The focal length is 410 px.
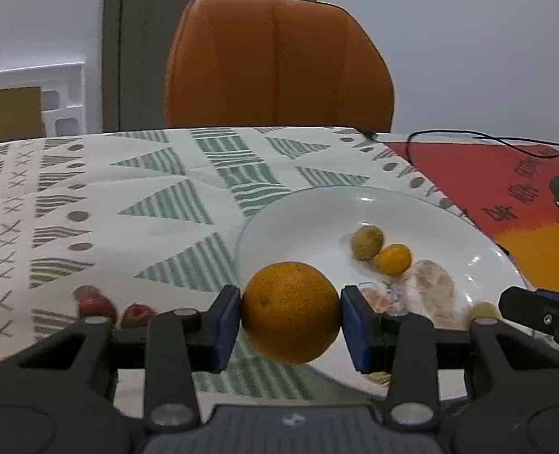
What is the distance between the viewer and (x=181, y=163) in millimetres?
406

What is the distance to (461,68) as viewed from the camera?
0.960 m

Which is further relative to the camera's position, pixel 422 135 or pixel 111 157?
pixel 422 135

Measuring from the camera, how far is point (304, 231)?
310mm

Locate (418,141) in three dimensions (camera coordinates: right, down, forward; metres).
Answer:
(0.212, -0.129, 0.590)

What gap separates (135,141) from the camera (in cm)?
44.4

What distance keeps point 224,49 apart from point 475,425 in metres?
0.714

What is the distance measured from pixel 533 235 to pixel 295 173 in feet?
0.929

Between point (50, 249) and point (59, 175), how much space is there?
0.386 feet

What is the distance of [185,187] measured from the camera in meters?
0.373

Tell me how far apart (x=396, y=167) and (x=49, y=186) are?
1.207 ft

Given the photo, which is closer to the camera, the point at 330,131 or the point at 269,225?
the point at 269,225

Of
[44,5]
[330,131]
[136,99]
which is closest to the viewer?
[330,131]

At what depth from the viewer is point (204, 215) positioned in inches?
13.41

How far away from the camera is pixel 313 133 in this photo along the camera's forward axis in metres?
0.529

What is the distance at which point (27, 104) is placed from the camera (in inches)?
52.62

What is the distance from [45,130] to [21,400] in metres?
1.701

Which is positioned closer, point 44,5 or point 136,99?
point 44,5

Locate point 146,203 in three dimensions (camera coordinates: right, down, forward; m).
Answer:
(-0.115, -0.019, 0.343)

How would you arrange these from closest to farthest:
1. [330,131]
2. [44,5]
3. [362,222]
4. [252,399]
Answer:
[252,399], [362,222], [330,131], [44,5]

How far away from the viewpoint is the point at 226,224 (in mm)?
335

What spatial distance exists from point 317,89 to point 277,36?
13.7cm

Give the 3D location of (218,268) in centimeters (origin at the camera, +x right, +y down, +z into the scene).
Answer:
(-4.3, 3.0, 29.1)
